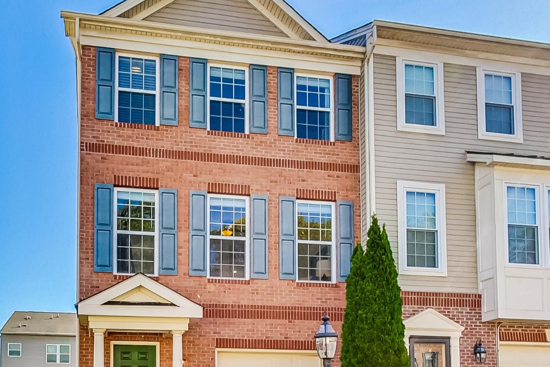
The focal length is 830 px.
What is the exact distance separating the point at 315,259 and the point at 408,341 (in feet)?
8.18

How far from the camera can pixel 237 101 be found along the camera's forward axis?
17294 mm

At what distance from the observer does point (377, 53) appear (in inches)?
702

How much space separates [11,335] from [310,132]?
94.9 feet

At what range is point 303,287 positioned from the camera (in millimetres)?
17046

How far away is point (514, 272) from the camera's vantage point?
57.1ft

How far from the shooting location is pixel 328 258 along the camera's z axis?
688 inches

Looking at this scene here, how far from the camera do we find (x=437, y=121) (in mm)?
18152

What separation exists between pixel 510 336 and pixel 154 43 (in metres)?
9.59

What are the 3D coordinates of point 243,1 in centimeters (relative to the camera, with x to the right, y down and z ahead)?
(-68, -385, 1772)

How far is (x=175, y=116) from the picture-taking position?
1666 cm

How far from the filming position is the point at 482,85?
18595 mm

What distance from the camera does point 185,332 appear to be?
15841mm

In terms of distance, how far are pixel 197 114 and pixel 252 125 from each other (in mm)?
1168

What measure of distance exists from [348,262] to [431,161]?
282cm

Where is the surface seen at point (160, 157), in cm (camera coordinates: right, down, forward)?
(-228, -52, 1647)

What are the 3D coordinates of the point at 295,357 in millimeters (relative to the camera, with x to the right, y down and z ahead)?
(407, 3519, 16937)

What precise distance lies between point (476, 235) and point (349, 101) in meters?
3.89
